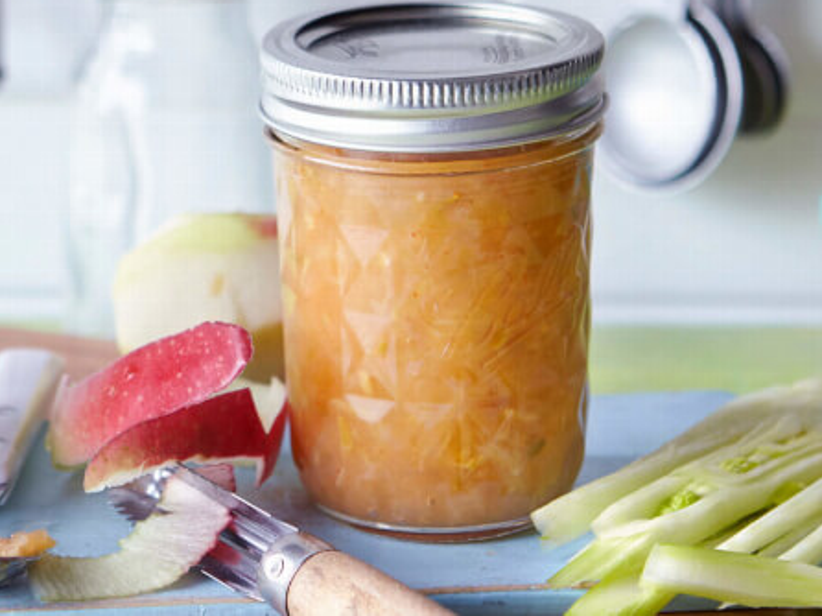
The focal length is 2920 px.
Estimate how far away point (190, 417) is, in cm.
65.1
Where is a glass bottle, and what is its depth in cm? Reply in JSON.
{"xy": [161, 89], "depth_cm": 82.2}
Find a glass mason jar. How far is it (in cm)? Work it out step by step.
Position in the image: (435, 259)
Edge pixels: (432, 8), (439, 539)
Apparent size = sqrt((439 - 432)**2 + (539 - 8)**2) = 531 px
Actual size ~ 11.6 cm
Distance = focal length * actual size / apparent size = 2920 * 11.6 / 531 = 63.8 cm
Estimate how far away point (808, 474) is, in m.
0.660
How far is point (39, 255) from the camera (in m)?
0.855
